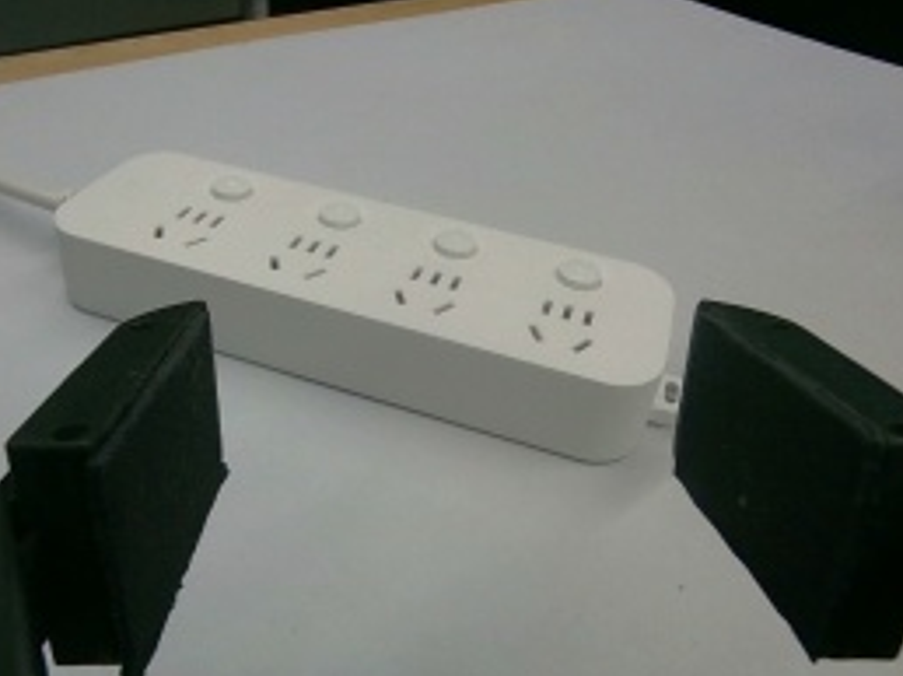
In the real world, how long is the power strip at pixel (495,327)?
Answer:
0.199 meters
depth of the button at pixel (575,274)
Answer:
0.246 meters
What's the z-distance of the power strip at pixel (495,327) from the camera?
Answer:
0.225 meters
